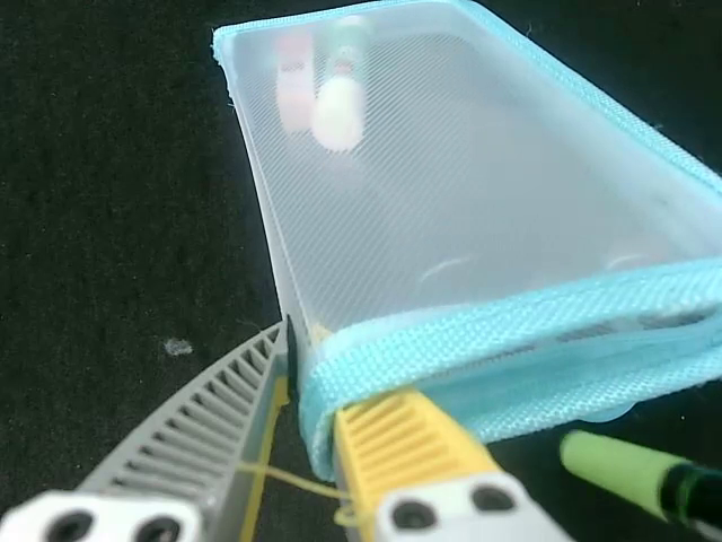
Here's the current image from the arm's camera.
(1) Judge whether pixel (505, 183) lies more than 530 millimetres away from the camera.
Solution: no
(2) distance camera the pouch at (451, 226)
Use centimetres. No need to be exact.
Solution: I'd estimate 23 centimetres.
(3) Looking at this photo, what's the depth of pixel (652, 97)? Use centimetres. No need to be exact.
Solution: Depth: 28 centimetres.
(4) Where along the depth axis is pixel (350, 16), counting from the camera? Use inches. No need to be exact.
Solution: 12 inches or so.
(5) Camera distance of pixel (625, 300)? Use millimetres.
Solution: 121 millimetres, roughly.
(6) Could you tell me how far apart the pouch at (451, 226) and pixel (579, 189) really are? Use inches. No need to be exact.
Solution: My estimate is 2 inches.
